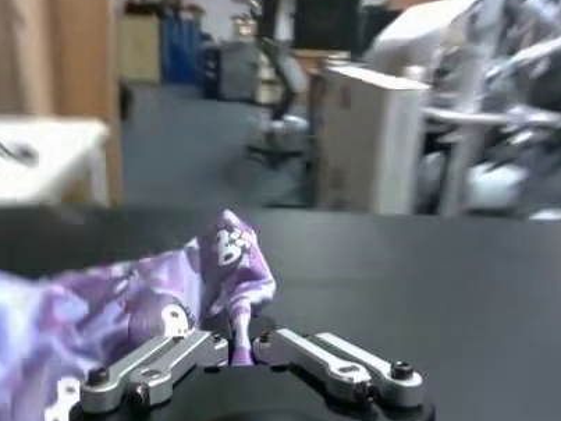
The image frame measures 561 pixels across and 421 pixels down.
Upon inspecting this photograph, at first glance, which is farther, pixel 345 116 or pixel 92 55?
pixel 92 55

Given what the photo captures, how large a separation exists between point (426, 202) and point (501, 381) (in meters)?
2.702

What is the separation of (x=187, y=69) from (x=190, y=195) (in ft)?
16.676

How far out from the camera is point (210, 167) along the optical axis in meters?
3.493

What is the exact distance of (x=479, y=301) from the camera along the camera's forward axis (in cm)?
48.3

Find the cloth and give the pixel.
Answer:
(120, 305)

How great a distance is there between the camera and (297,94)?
12.759 feet

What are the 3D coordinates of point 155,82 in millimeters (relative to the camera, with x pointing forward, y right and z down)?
(7374, -2079, -2106)

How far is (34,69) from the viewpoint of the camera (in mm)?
1741

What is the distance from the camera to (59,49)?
2044 millimetres

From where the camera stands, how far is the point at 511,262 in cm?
57.1

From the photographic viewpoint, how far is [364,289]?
485 mm

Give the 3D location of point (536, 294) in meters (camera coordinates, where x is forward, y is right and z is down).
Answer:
(0.508, 0.262, 0.087)

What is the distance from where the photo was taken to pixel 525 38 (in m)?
2.744

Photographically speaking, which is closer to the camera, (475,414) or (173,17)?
(475,414)

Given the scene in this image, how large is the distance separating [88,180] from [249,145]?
8.966 ft

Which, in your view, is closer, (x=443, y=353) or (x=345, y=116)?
(x=443, y=353)

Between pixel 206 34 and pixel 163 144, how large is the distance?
3870mm
